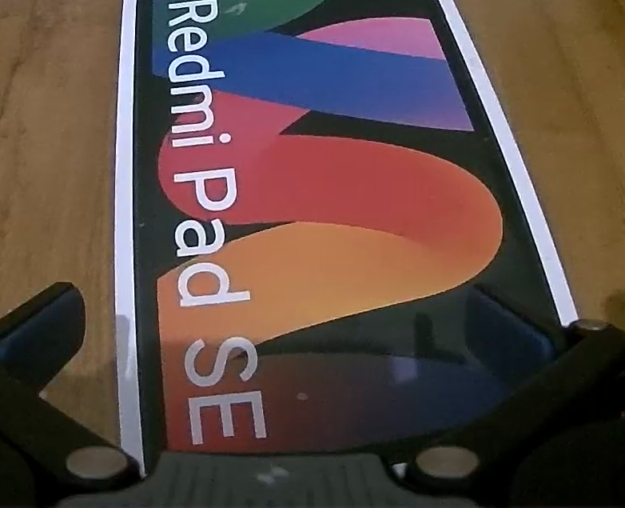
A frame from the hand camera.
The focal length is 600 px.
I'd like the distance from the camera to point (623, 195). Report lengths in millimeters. Somewhere near 297 millimeters.
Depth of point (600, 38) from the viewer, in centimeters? I'd say 34.3 centimeters.
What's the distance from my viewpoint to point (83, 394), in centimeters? Roughly 24.2 centimeters.
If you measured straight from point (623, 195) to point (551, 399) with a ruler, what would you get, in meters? Around 0.261 meters.
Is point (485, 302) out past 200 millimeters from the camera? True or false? False
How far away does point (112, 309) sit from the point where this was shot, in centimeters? That's 26.1 centimeters.
